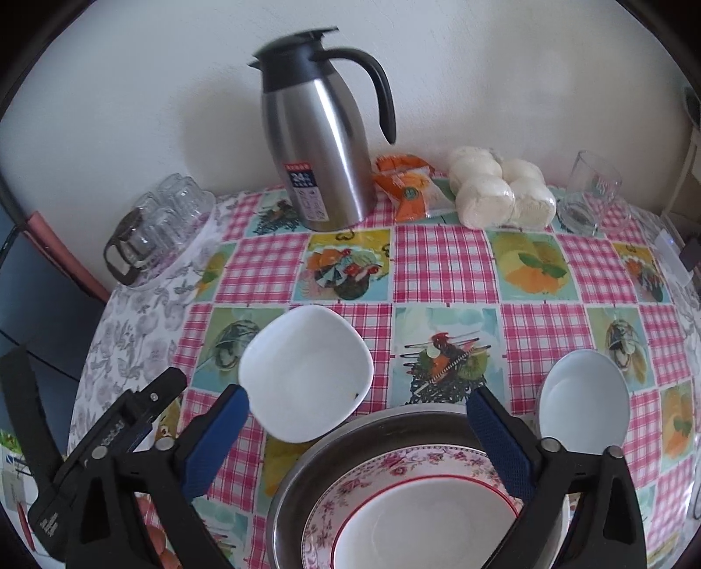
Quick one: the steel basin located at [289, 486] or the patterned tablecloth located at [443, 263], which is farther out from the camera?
the patterned tablecloth

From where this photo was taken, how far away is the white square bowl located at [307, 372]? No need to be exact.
27 cm

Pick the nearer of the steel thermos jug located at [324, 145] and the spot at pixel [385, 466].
the spot at pixel [385, 466]

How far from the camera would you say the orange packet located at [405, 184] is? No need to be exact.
33 cm

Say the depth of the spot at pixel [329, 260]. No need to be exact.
34 cm

